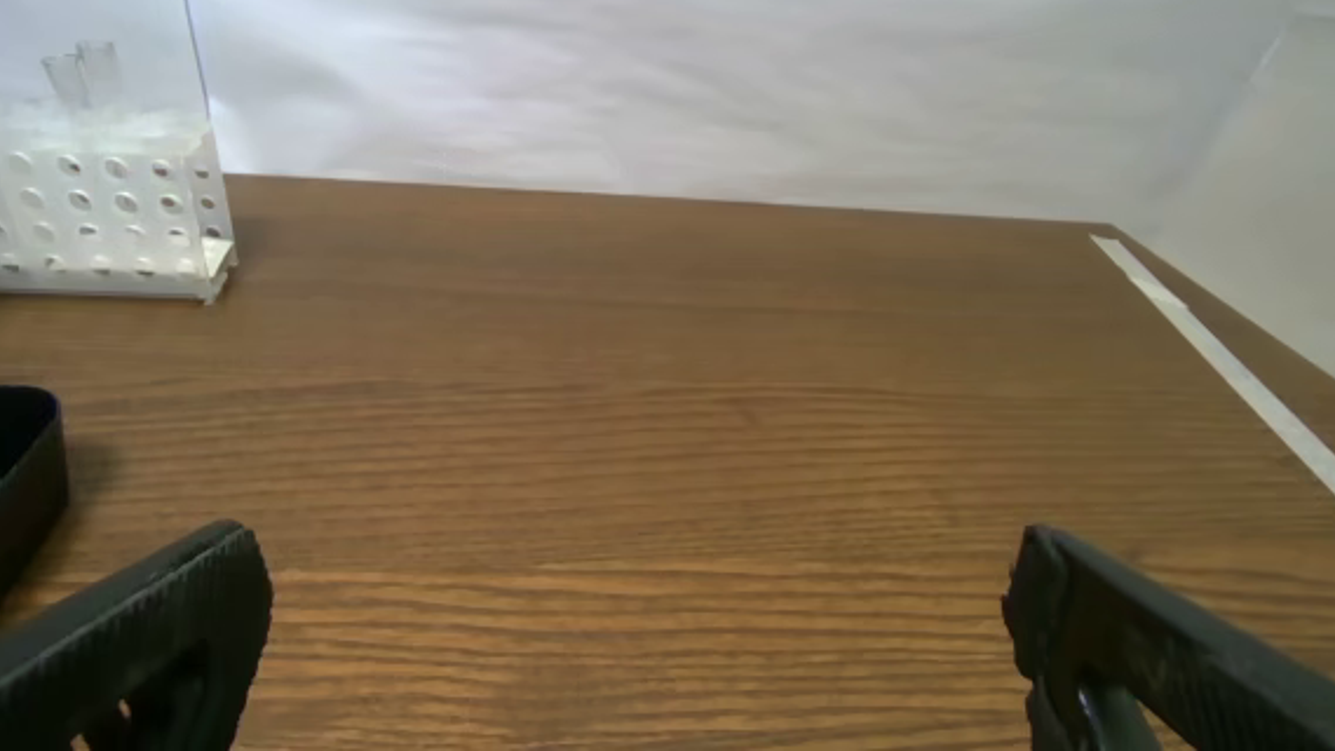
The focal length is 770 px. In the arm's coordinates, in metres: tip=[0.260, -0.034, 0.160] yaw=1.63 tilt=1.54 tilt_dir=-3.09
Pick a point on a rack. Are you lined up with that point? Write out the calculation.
Rack: pixel (52, 214)
Spot straight below the gripper: below the picture
Gap right in the picture ≈ -0.299 m
Gap up in the picture ≈ 0.298 m
Picture right, in the arm's axes = (cos(yaw), sin(yaw)) = (cos(1.63), sin(1.63)) = (-0.059, 0.998)
Picture up, in the arm's axes = (-sin(yaw), cos(yaw)) = (-0.998, -0.059)
Move = gap right × picture right + gap up × picture up = -0.299 × (-0.059, 0.998) + 0.298 × (-0.998, -0.059) = (-0.280, -0.316) m
Goal = tip + move = (0.260, -0.034) + (-0.280, -0.316) = (-0.020, -0.350) m
Length of the move = √((-0.280)² + (-0.316)²) = 0.422 m
Lined up (within 0.02 m)? 0.422 ≥ 0.02, so no
